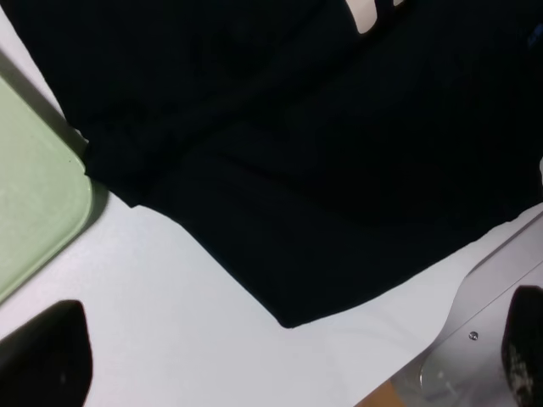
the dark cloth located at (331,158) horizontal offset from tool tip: Right: 1.3 inches.
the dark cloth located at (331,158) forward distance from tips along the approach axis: 7.9 inches.
